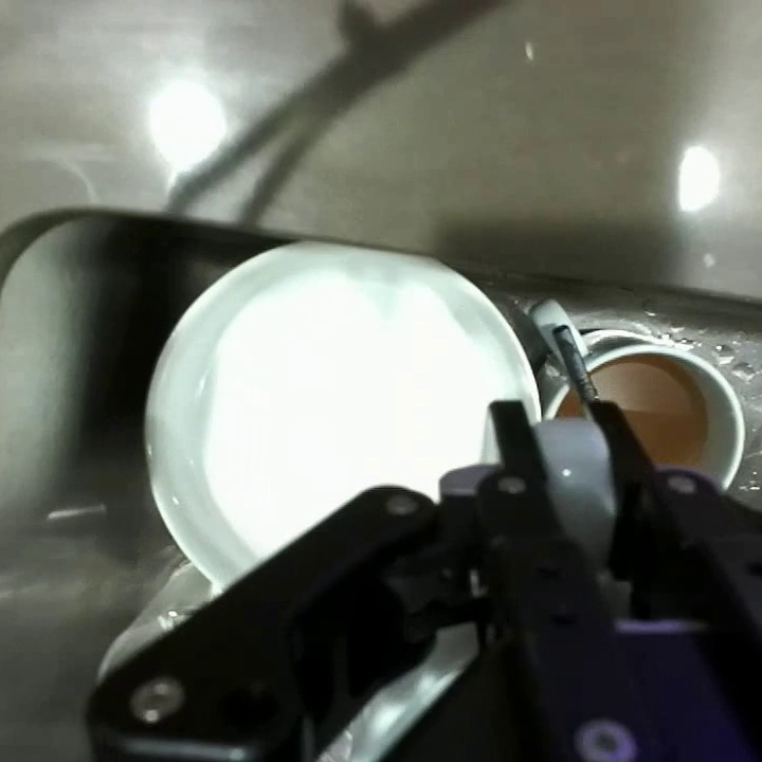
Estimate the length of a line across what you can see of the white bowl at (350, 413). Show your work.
Physical size ~ 15.4 cm
Edges: (148, 464), (496, 307)
Size in pixels = sqrt((496 - 148)**2 + (464 - 307)**2) = 382 px
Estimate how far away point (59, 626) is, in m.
0.297
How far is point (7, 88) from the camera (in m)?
0.182
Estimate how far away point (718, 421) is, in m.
0.339
